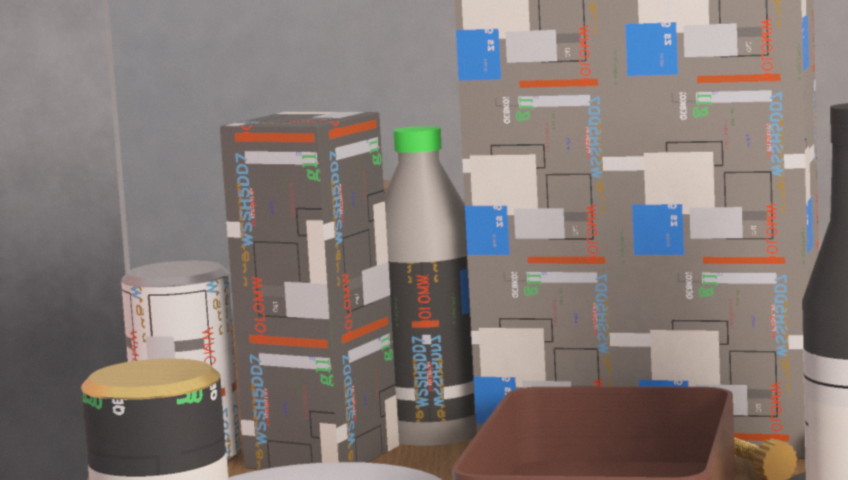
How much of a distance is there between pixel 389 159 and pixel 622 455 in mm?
2733

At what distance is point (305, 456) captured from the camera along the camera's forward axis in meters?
1.185

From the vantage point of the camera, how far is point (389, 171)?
388.3cm

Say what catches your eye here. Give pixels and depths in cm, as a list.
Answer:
- bottle [429,295]: 122.2 cm
- box [310,287]: 116.2 cm

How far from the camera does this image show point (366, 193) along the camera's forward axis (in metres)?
1.194

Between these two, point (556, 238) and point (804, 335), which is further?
point (556, 238)

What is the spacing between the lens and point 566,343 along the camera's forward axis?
119.4cm

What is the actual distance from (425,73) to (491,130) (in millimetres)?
2659

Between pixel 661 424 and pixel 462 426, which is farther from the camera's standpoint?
pixel 462 426

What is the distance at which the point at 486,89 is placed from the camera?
118.2cm

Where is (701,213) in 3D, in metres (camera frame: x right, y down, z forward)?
(0.163, -0.016, 1.155)

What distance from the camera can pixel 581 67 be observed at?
3.811 ft

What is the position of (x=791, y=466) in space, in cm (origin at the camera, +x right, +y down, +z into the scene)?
(21.0, 12.9, 112.0)

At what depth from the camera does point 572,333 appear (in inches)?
46.94

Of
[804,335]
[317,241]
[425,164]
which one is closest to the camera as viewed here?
[804,335]

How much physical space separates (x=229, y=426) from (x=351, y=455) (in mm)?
83

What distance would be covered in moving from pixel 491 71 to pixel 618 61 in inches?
3.07

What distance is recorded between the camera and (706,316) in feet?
3.823
